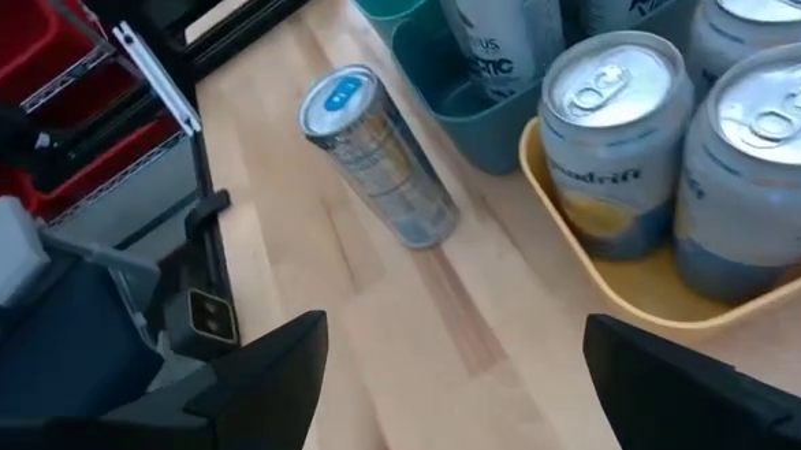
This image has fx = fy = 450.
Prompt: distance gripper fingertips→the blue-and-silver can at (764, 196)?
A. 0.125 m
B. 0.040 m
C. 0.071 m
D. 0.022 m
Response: A

